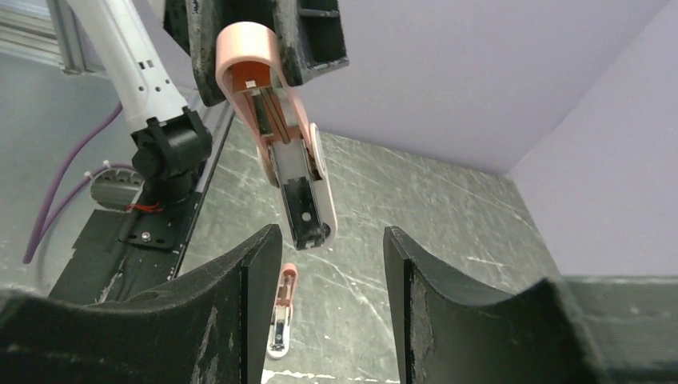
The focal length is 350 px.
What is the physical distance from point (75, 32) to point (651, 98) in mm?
1055

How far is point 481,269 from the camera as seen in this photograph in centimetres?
64.4

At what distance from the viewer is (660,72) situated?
62.1 cm

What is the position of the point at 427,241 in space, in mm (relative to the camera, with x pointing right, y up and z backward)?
(153, -95, -649)

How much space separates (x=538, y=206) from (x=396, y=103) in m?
0.41

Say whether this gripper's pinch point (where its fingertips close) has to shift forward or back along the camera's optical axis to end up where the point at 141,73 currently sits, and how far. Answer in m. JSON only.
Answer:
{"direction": "forward", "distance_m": 0.249}

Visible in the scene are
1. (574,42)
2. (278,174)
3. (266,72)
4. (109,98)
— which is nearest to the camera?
(266,72)

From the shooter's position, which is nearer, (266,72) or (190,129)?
(266,72)

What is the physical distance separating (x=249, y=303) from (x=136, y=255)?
0.43 metres

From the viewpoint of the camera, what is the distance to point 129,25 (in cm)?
38.8

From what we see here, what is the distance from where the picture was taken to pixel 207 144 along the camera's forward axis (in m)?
0.46

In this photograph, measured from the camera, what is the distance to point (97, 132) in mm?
549

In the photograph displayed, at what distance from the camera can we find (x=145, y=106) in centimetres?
40.5

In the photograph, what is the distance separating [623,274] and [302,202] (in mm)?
681

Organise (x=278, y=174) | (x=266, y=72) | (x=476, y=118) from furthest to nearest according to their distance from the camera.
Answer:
(x=476, y=118) > (x=278, y=174) > (x=266, y=72)

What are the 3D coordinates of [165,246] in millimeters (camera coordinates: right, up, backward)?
(-243, -76, -467)

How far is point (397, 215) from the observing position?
2.198 feet

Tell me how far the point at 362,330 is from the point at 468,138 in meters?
0.55

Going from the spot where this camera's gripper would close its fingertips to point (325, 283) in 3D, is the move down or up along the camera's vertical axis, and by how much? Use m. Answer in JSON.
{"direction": "down", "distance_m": 0.121}

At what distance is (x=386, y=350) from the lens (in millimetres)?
479

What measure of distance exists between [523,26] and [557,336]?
76.6 cm

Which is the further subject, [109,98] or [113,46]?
[109,98]

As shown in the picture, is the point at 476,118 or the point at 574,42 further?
the point at 476,118

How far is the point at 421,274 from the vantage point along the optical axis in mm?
87

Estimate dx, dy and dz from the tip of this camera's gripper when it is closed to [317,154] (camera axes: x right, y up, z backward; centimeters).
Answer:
(-0.7, 3.5, -1.3)

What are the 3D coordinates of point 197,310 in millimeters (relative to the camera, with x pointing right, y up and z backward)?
(-29, -23, -67)

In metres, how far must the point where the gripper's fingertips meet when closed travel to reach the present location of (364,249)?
0.45
